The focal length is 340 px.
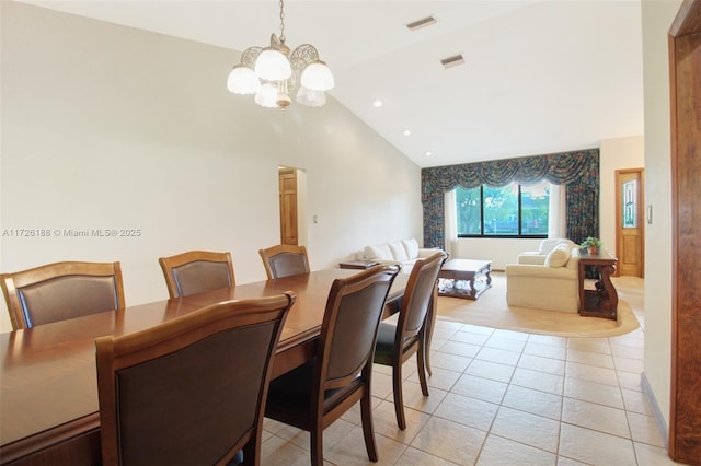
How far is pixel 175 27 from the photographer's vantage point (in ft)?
9.52

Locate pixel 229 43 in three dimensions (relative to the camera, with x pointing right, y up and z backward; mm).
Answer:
(-1179, 1851, -3295)

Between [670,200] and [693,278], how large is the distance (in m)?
0.36

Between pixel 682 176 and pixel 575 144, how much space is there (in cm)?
529

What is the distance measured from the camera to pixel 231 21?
281 cm

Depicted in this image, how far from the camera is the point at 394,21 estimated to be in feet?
9.98

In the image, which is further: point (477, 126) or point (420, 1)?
point (477, 126)

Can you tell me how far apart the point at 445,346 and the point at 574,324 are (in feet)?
5.20

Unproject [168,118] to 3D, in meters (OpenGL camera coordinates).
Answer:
(-1.67, 1.05, -3.11)

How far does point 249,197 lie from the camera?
383 cm

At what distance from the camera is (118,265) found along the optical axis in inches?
67.3

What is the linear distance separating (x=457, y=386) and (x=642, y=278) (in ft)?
17.3

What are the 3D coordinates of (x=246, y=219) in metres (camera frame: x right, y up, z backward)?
(-1.17, 0.15, -3.81)

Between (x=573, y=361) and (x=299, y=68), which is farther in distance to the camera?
(x=573, y=361)

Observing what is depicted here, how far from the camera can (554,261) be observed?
3971 mm

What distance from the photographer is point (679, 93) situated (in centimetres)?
148

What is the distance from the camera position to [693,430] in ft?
4.88

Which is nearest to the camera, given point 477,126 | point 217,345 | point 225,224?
point 217,345

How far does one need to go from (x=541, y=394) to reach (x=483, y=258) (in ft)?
18.0

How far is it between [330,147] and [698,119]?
158 inches

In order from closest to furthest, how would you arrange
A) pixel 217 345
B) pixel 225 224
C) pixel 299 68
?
1. pixel 217 345
2. pixel 299 68
3. pixel 225 224

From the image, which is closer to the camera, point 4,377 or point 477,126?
point 4,377

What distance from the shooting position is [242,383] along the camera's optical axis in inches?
35.2
